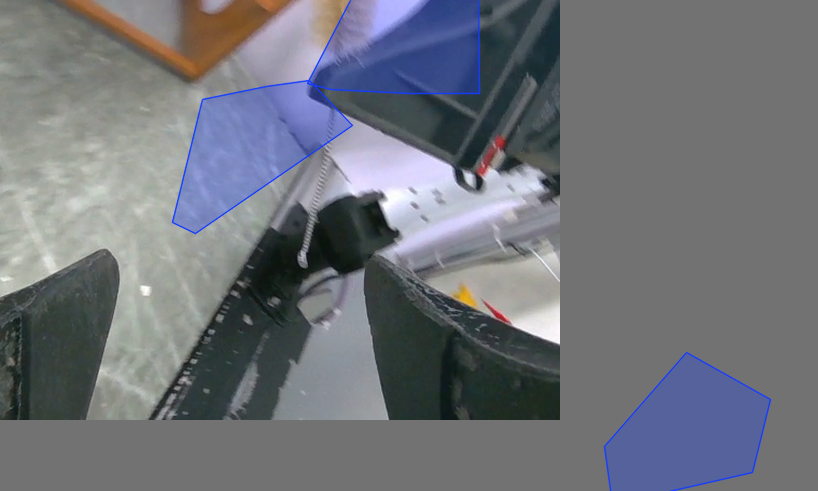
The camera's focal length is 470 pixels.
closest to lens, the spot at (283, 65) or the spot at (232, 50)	the spot at (232, 50)
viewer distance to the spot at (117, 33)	52.2 cm
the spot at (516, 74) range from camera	21.2 cm
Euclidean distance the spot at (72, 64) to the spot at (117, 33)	7.8 cm
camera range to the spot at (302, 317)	59.6 cm
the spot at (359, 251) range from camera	52.2 cm
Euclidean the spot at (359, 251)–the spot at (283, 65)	39.7 cm
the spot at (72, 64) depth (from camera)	47.2 cm
